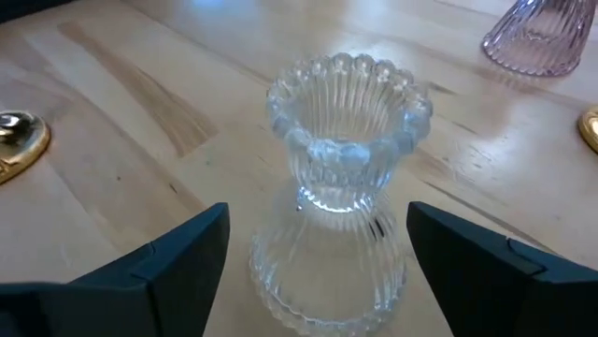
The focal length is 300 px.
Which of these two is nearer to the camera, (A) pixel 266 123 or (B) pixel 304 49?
(A) pixel 266 123

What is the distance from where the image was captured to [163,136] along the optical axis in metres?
0.190

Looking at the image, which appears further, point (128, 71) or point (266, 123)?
point (128, 71)

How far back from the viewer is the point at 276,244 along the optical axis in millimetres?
142

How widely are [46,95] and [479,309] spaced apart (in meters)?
0.282

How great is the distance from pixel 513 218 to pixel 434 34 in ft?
0.616

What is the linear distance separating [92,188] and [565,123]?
28.8cm

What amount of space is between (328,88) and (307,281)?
0.267ft

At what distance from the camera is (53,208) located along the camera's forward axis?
0.156 m

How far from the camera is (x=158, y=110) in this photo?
205 millimetres

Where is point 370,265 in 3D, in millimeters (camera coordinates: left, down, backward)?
(-32, 43, -134)

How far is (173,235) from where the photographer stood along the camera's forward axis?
7.7 centimetres

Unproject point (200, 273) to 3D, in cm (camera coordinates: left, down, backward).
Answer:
(2.5, 2.8, -7.9)

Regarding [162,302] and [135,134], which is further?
[135,134]

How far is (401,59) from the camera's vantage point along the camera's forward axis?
9.58 inches

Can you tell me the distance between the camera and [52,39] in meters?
0.270

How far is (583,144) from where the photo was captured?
7.14 inches
